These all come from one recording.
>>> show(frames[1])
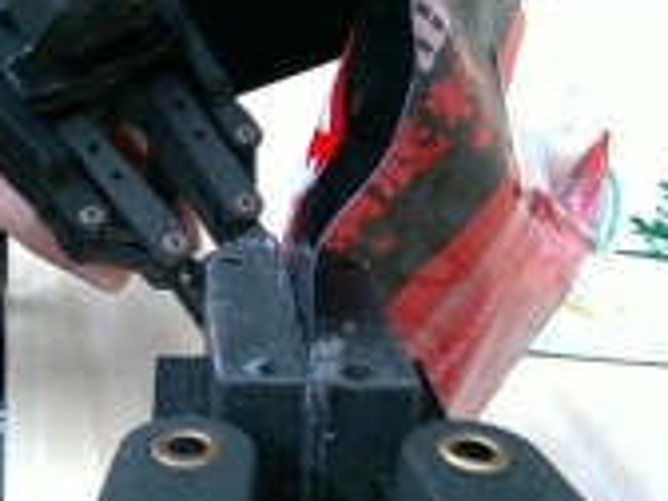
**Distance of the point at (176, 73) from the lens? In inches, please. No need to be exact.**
10

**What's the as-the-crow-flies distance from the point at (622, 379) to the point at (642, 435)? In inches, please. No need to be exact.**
1

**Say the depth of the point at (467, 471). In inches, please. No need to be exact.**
3

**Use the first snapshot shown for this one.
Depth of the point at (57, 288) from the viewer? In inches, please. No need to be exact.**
15

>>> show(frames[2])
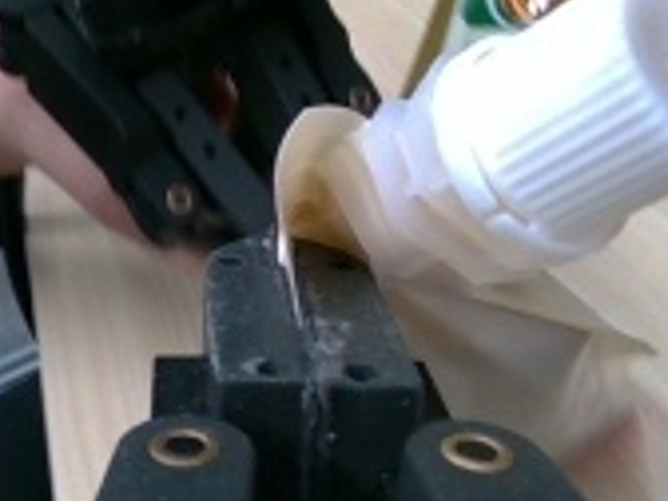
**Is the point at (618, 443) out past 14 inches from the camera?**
No

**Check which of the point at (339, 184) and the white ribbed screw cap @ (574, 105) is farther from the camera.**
point at (339, 184)

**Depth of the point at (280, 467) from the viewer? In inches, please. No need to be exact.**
3

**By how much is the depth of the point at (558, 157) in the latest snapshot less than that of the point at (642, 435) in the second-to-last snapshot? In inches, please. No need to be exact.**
7

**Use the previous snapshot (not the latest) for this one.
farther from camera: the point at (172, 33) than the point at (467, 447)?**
Yes

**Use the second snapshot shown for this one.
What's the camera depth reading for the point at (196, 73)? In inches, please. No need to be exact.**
8

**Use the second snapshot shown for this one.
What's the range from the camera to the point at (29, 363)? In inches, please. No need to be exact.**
51

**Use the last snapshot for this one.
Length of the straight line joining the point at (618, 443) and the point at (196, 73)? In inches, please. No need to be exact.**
5

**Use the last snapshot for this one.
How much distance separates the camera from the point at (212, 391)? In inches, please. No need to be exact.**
3

